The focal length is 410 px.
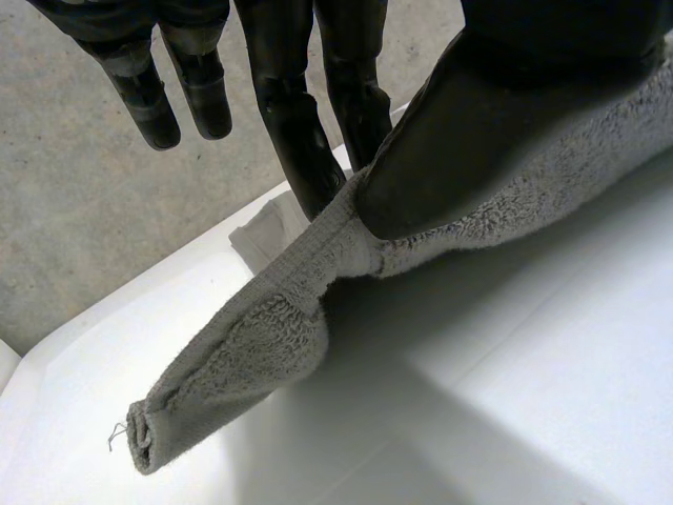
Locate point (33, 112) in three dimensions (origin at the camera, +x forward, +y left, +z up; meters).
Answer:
(0.523, 0.389, 0.184)

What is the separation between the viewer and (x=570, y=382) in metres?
0.137

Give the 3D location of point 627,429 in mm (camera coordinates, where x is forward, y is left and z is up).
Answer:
(118, -84, -50)

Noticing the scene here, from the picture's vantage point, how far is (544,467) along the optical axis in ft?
0.391

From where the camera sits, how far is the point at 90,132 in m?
0.554

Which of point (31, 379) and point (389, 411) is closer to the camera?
point (389, 411)

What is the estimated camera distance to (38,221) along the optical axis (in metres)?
0.550

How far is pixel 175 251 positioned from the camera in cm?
62.8

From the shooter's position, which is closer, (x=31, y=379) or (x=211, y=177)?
(x=31, y=379)

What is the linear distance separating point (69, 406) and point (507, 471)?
12.94 inches

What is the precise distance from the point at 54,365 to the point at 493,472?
17.97 inches

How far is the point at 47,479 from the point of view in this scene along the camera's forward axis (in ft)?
0.812

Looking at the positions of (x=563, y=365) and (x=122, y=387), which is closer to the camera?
(x=563, y=365)

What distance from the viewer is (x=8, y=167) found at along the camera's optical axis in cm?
52.4

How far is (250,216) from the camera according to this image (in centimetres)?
59.7

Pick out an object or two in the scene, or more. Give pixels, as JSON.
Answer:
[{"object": "towel", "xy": [243, 359]}]

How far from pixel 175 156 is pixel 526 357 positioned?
57.7 cm
